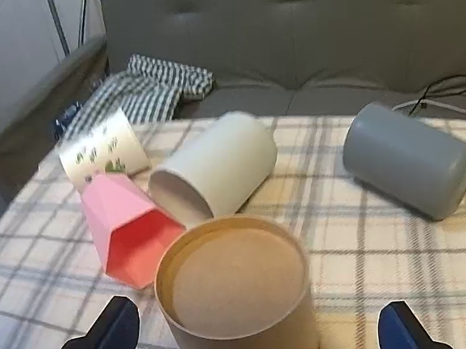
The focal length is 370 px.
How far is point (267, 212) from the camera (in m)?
0.317
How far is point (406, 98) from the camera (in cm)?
83.7
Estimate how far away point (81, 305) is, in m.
0.259
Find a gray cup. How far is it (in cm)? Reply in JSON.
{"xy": [418, 165], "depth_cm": 26.4}
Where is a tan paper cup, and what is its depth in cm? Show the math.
Position in the image: (235, 281)
Opposite edges: (177, 344), (309, 288)
Size in the image = sqrt((309 - 177)**2 + (344 - 288)**2) = 143 px
Real size ~ 6.3 cm
Depth = focal length * real size / size in the image = 370 * 6.3 / 143 = 16.3 cm
